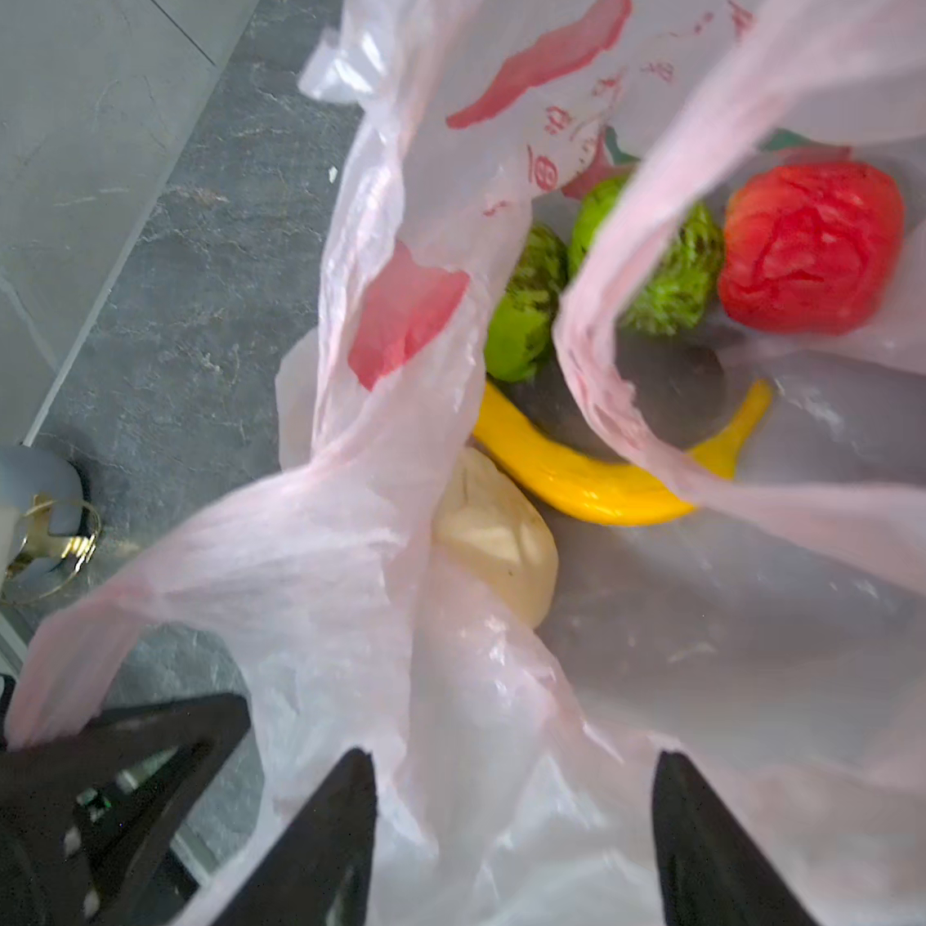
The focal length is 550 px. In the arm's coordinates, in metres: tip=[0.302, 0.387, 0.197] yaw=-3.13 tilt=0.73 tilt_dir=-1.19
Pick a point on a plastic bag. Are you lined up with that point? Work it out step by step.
Plastic bag: at (360, 566)
Where the gripper would land if lowered vertically: (643, 655)
Error right in the picture ≈ -0.068 m
Error up in the picture ≈ 0.035 m
Picture right, in the arm's axes = (cos(yaw), sin(yaw)) = (cos(-3.13), sin(-3.13)) = (-1.000, -0.012)
Picture up, in the arm's axes = (-sin(yaw), cos(yaw)) = (0.012, -1.000)
Move = error right × picture right + error up × picture up = -0.068 × (-1.000, -0.012) + 0.035 × (0.012, -1.000) = (0.068, -0.034) m
Goal = tip + move = (0.302, 0.387) + (0.068, -0.034) = (0.370, 0.353) m
Distance to move = √(0.068² + (-0.034)²) = 0.076 m
Lined up (within 0.02 m)? 0.076 ≥ 0.02, so no
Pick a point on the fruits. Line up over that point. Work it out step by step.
Fruits: at (811, 241)
Where the gripper would land if lowered vertically: (643, 655)
Error right in the picture ≈ 0.077 m
Error up in the picture ≈ 0.153 m
Picture right, in the arm's axes = (cos(yaw), sin(yaw)) = (cos(-3.13), sin(-3.13)) = (-1.000, -0.012)
Picture up, in the arm's axes = (-sin(yaw), cos(yaw)) = (0.012, -1.000)
Move = error right × picture right + error up × picture up = 0.077 × (-1.000, -0.012) + 0.153 × (0.012, -1.000) = (-0.075, -0.154) m
Goal = tip + move = (0.302, 0.387) + (-0.075, -0.154) = (0.227, 0.233) m
Distance to move = √((-0.075)² + (-0.154)²) = 0.171 m
Already lined up (within 0.02 m)? 0.171 ≥ 0.02, so no
